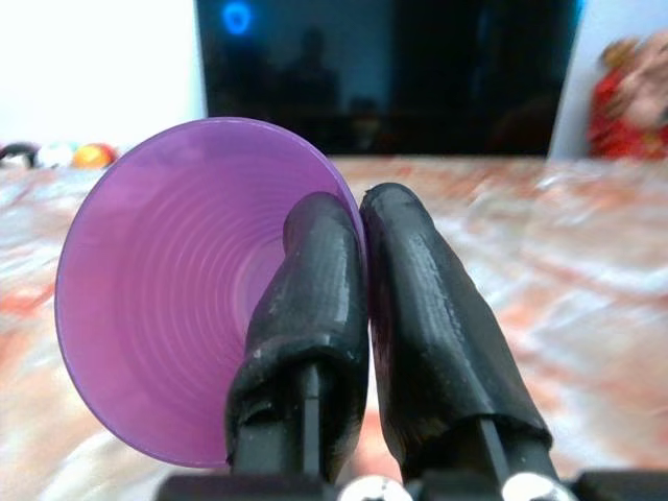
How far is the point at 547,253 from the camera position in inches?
16.96

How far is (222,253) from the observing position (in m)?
0.143

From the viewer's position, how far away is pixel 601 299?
34.3 centimetres

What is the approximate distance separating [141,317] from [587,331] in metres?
0.301

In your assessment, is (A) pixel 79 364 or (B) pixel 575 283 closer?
(A) pixel 79 364

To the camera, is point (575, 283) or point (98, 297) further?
point (575, 283)

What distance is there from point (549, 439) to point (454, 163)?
83.6 cm

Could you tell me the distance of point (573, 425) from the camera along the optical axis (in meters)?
0.219

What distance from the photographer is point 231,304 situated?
14.6 centimetres

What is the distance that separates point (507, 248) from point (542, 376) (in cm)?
21.0

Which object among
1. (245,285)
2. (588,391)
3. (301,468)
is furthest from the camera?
(588,391)

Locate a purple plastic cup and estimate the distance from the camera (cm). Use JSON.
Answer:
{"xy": [176, 302], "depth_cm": 13.2}

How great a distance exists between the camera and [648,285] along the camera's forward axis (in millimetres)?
366

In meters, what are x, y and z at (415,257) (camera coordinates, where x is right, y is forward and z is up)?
(0.013, 0.068, -0.002)

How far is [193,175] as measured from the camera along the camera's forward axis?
12.0 cm

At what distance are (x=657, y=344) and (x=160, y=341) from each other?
12.55 inches

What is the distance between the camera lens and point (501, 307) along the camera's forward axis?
1.092ft

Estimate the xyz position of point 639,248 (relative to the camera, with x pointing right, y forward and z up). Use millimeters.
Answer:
(324, 443, -4)
